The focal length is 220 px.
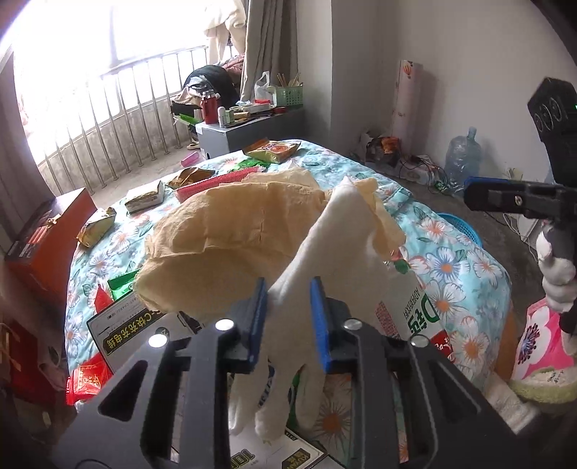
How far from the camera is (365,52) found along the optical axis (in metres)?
1.12

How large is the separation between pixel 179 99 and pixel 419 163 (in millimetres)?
1807

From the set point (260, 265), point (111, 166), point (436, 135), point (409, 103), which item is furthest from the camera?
point (111, 166)

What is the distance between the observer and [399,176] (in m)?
1.33

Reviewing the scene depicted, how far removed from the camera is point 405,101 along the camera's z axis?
1152mm

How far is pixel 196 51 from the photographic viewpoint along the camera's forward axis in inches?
59.26

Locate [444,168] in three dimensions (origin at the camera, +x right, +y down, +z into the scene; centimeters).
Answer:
(108.9, -42.9, 125.0)

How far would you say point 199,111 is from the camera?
1.36 m

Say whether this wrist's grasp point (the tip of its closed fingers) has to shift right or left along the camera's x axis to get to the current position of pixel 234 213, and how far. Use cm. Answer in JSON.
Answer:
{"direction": "left", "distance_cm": 3.8}

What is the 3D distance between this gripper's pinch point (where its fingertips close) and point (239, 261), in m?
0.04

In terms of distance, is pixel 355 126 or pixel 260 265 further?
pixel 355 126

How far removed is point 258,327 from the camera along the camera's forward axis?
0.08m

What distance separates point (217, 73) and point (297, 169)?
1573 millimetres

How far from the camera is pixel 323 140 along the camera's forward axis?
54.59 inches

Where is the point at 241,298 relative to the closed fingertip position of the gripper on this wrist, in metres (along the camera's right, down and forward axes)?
(-0.032, 0.011, 0.009)

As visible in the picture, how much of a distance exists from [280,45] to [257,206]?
1.51 meters

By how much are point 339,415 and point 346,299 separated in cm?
11.2

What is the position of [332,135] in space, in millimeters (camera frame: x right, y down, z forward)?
(274, -614, 1344)

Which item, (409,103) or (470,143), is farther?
(409,103)

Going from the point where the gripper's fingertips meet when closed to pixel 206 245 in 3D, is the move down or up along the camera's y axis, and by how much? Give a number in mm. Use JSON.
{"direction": "up", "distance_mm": 24}

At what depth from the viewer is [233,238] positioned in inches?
5.70

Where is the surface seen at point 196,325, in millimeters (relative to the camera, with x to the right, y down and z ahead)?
(-64, 65, 131)

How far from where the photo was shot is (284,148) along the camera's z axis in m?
0.46

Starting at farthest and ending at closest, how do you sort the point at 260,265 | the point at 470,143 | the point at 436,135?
the point at 436,135, the point at 470,143, the point at 260,265

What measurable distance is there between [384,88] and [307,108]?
0.69 meters

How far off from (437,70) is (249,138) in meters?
1.39
